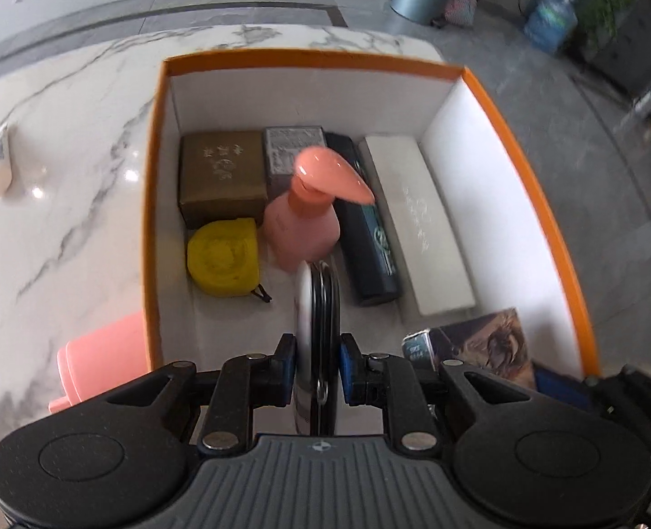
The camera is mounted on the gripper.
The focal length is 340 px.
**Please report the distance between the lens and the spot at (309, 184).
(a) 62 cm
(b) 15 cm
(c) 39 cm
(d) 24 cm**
b

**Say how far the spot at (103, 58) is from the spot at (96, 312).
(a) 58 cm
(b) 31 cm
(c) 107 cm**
b

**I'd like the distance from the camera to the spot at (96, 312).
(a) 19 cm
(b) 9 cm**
a

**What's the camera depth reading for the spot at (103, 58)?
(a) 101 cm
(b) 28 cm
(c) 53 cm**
b

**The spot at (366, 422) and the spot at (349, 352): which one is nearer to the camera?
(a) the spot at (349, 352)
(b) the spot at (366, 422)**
a

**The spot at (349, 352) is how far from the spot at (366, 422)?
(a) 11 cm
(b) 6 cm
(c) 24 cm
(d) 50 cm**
a

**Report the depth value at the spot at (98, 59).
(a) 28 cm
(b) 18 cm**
a

